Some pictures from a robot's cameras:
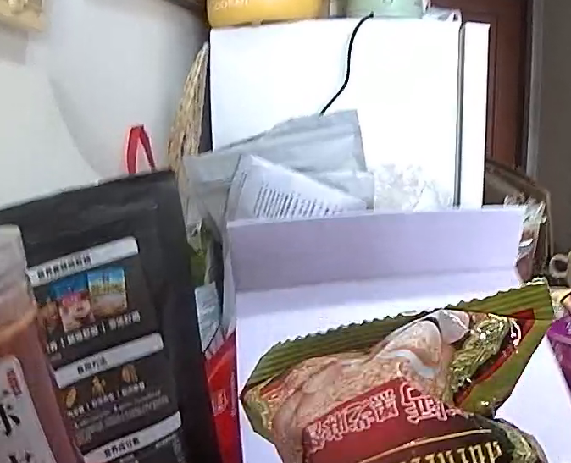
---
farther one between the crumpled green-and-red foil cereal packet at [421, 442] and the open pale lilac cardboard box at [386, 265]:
open pale lilac cardboard box
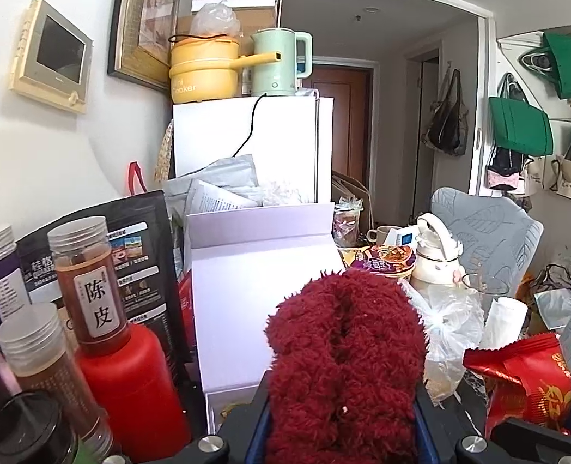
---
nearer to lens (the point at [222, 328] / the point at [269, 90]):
point at [222, 328]
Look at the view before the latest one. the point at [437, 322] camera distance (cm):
9.9
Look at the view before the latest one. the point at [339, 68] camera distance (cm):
90.2
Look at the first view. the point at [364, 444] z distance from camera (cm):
7.8
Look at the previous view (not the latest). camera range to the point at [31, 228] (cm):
25.6
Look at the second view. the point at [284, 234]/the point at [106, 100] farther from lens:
point at [106, 100]
